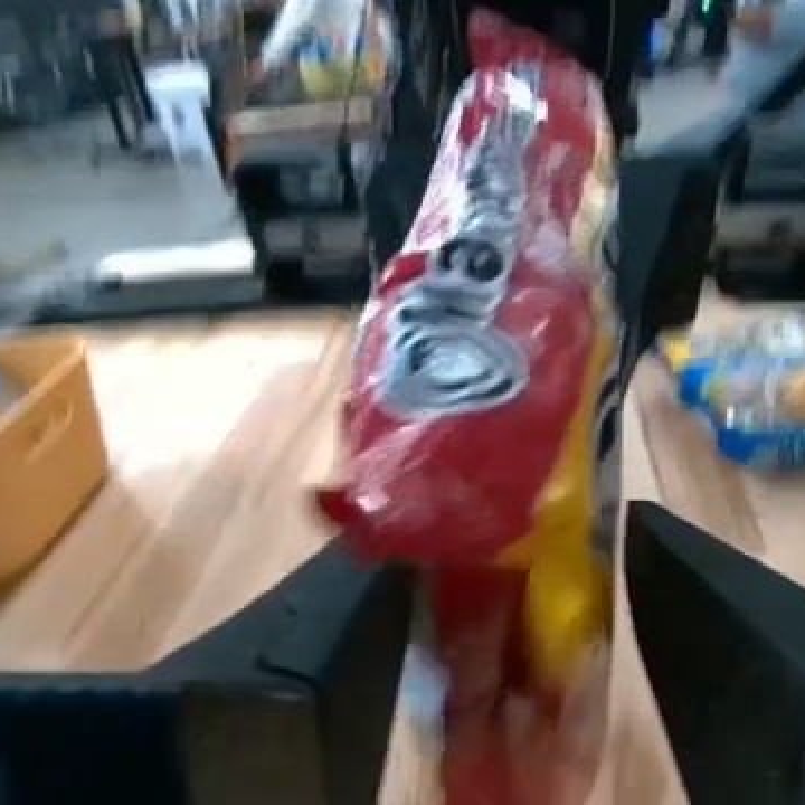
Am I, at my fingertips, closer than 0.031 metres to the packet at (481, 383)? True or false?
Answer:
False
